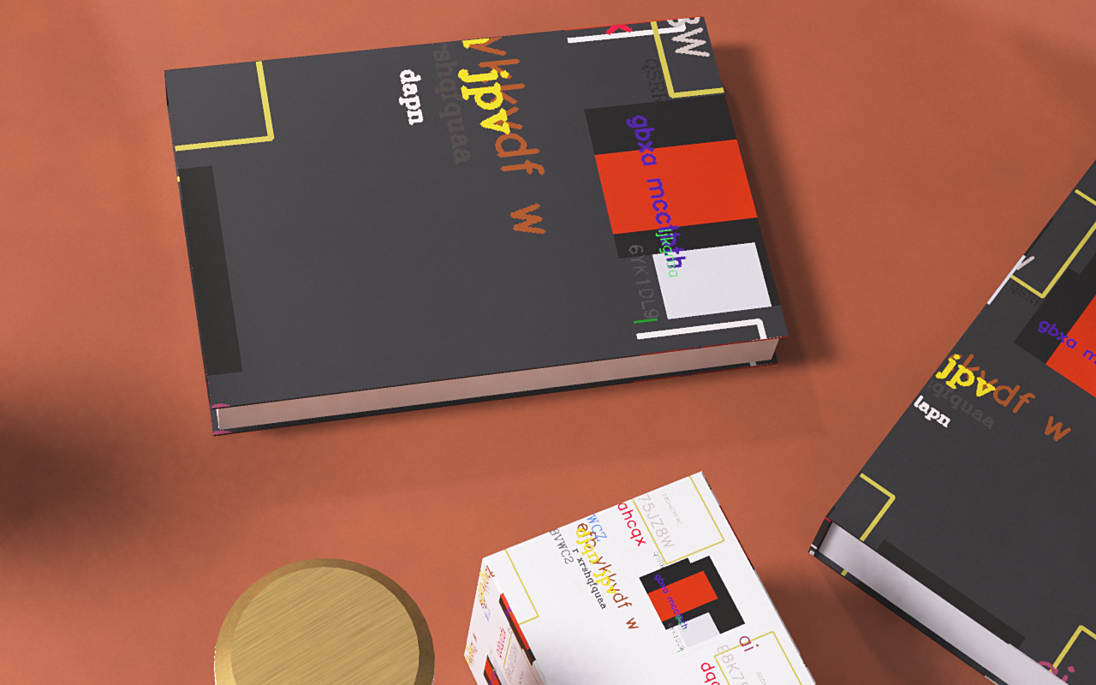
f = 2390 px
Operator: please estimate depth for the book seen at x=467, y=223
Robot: 76.7 cm
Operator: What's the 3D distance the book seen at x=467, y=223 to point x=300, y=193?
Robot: 5.4 cm
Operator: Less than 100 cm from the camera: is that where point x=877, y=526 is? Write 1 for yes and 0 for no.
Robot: 1
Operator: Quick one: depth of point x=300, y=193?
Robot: 76.6 cm
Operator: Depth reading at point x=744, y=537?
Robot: 74.7 cm
